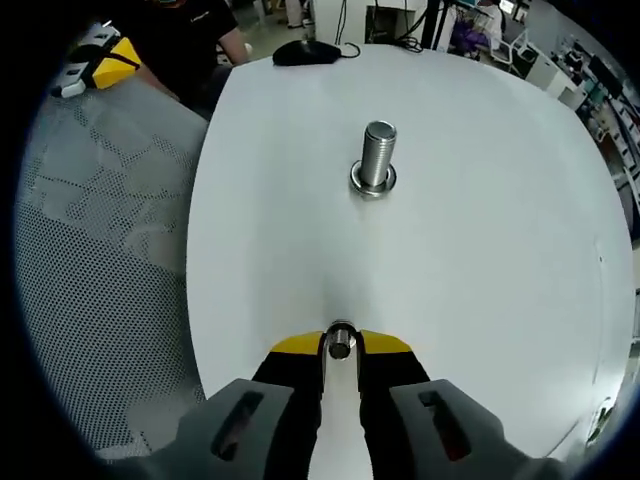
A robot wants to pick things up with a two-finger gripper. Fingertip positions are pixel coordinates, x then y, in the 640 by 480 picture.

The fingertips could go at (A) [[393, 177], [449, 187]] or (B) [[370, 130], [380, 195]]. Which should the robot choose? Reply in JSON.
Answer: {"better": "B", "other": "finger_hits_object"}

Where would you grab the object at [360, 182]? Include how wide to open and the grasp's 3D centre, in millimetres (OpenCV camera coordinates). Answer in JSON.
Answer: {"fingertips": [[346, 154], [403, 167]], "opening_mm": 41, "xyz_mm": [28, -55, 137]}

